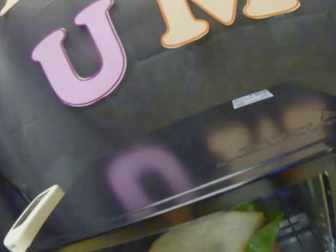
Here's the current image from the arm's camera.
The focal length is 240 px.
[request] Which is the more faraway one, the spot at pixel <331, 142> or the sandwich at <223, 248>?
[reply] The sandwich at <223, 248>.
[request] ok so the spot at pixel <79, 246> and the toaster oven at <233, 190>, which one is further away from the camera in this shot
[reply] The spot at pixel <79, 246>.
[request] Can you tell me which is farther away, the spot at pixel <255, 224> or the spot at pixel <173, 40>?
[reply] The spot at pixel <173, 40>.
